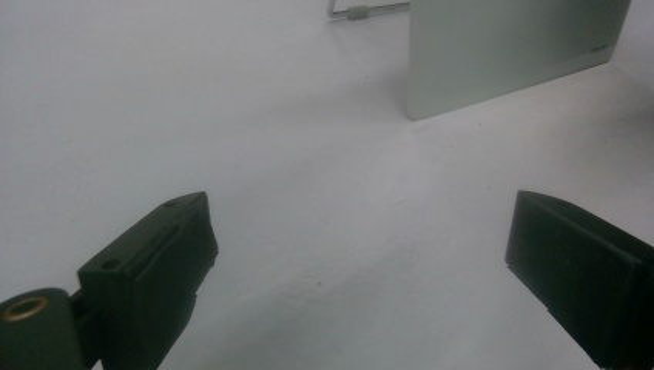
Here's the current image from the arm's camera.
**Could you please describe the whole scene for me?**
A flat, smooth, grey-green panel stands at the upper right on a pale, mostly empty surface, with part of a bent metal rod or wire next to it at the top edge. Two dark gripper fingers reach in from the lower left and lower right. The picture is rather dim and slightly hazy.

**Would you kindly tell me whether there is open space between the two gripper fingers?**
Yes, the space between the fingers is open.

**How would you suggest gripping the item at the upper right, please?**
Gently, across its thin edges.

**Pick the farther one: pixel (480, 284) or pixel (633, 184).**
pixel (633, 184)

